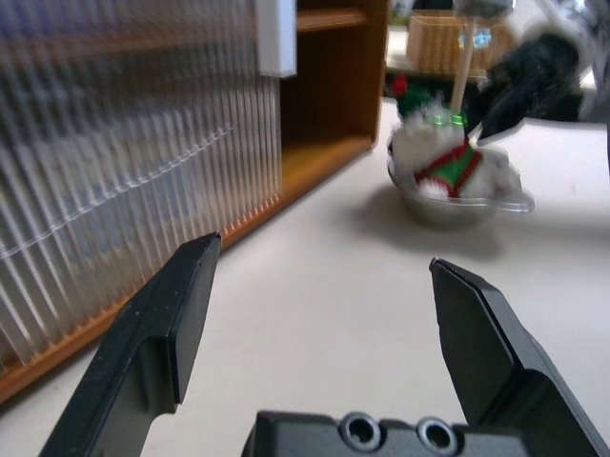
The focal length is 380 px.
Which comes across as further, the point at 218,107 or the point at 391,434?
the point at 218,107

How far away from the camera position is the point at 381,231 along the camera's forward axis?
1.153ft

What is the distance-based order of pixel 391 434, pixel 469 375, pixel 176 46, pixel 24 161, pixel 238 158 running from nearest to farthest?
pixel 391 434
pixel 469 375
pixel 24 161
pixel 176 46
pixel 238 158

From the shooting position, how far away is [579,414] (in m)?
0.06

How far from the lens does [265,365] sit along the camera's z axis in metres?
0.22

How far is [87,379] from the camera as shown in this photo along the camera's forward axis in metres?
0.06

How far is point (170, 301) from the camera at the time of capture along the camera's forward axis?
0.07 meters

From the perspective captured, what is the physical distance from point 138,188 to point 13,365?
0.12m

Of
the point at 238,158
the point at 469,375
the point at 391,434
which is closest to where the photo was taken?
the point at 391,434

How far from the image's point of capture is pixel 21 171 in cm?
17.2

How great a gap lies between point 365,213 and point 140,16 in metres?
0.26

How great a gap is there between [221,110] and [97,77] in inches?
3.50

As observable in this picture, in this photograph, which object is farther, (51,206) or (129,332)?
(51,206)

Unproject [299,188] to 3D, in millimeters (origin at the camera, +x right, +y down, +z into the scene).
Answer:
(-5, -42, 391)

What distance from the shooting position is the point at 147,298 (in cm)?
7.5

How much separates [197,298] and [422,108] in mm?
311

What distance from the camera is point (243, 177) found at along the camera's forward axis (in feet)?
1.01

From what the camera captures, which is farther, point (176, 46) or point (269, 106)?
point (269, 106)

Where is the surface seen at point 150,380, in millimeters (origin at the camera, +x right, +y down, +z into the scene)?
(-29, 28, 70)

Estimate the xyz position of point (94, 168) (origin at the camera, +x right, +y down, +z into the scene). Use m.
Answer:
(-0.113, -0.033, 0.201)

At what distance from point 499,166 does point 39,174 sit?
0.37 m

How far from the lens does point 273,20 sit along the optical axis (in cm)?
25.9

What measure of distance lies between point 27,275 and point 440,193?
308mm
